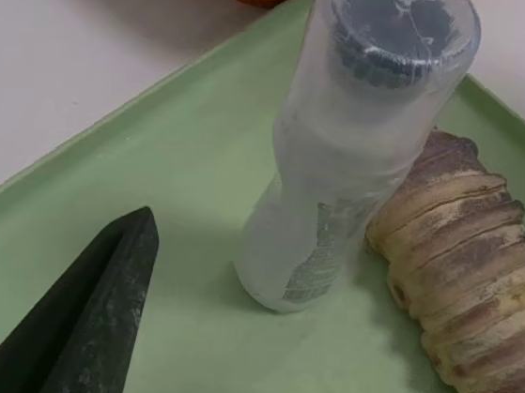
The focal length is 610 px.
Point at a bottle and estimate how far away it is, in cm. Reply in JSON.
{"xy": [343, 153], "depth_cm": 15.2}
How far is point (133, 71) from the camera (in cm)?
29.2
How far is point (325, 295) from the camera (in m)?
0.264
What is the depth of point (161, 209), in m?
0.263
